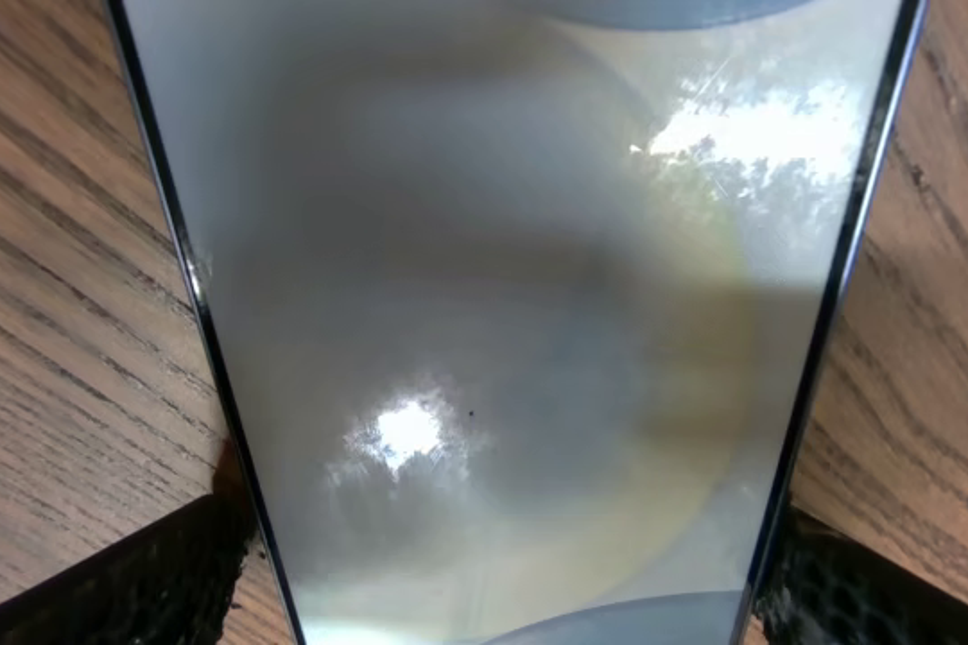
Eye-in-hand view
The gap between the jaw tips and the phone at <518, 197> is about 0.057 m.
